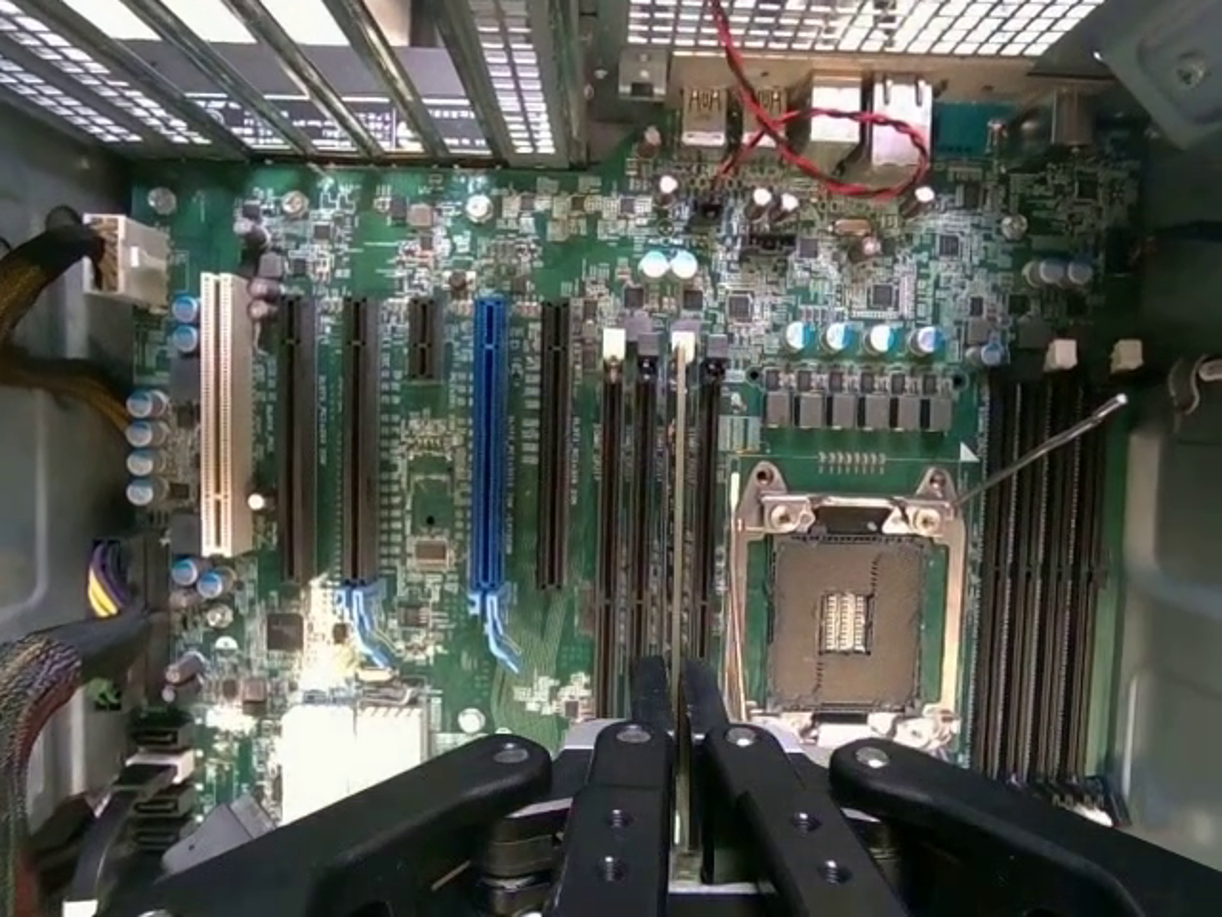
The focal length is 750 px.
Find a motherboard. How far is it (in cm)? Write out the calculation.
Location: (489, 438)
Endpoints: (131, 499), (990, 435)
Size in the image = sqrt((990 - 131)^2 + (499 - 435)^2) = 861 px
Physical size ≈ 27.1 cm
Distance from the camera = focal length * physical size / size in the image = 750 * 27.1 / 861 = 23.6 cm
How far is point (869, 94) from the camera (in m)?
0.209
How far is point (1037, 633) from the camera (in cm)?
24.5
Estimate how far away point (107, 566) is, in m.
0.209
